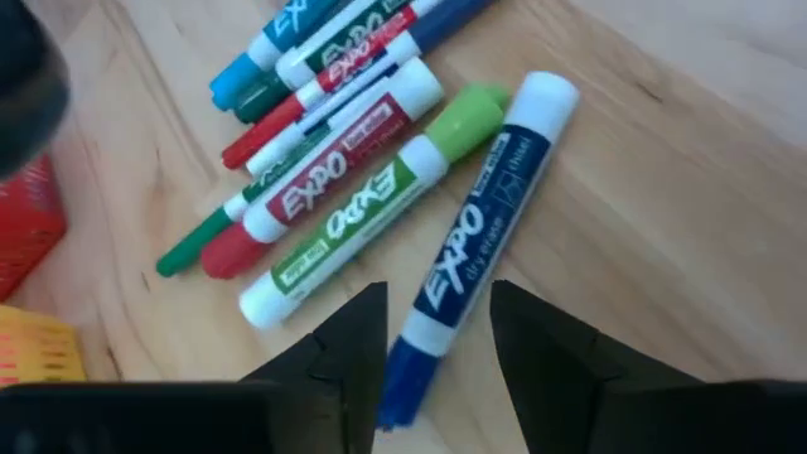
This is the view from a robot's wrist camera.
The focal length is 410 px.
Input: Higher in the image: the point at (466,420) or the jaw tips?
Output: the jaw tips
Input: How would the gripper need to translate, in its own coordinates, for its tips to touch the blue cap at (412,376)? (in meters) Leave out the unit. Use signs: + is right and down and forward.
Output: (-0.008, 0.030, 0.006)
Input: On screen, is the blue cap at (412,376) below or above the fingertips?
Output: below
